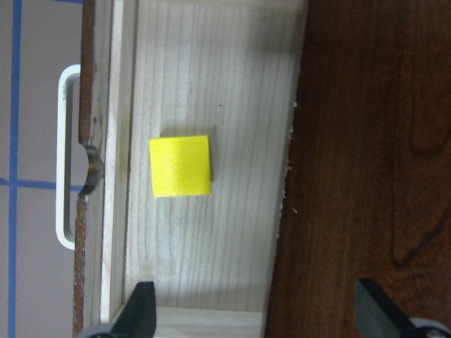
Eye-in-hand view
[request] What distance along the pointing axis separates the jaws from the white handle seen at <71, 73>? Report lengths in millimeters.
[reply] roughly 130 millimeters
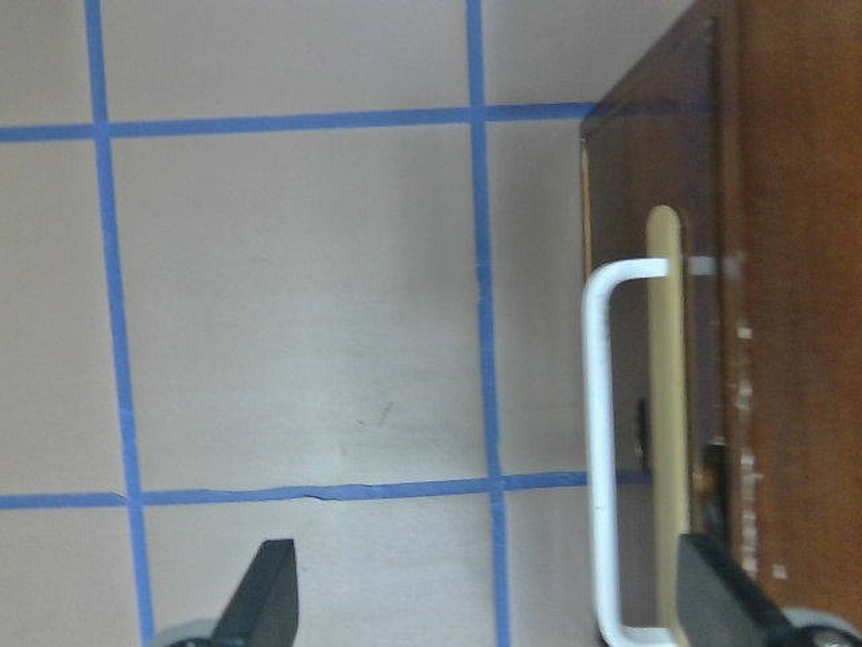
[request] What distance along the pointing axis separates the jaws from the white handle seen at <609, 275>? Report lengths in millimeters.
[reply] roughly 117 millimeters
